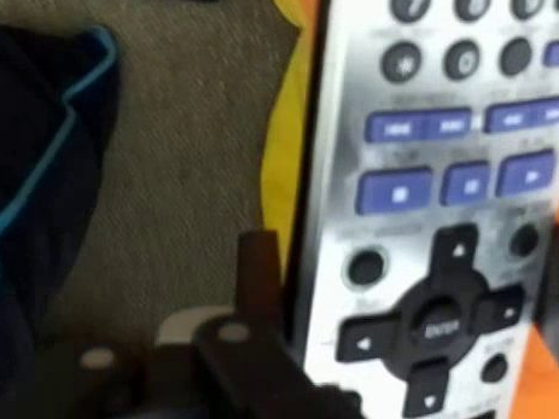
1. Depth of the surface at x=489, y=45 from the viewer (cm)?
about 14.4 cm
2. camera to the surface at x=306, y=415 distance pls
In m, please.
about 0.099 m
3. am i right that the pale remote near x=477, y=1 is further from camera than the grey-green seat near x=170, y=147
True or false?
false
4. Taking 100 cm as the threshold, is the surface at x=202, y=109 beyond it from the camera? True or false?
false
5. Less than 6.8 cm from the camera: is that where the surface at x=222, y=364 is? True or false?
false
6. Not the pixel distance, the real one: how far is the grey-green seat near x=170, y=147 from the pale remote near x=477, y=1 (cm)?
about 31.3 cm
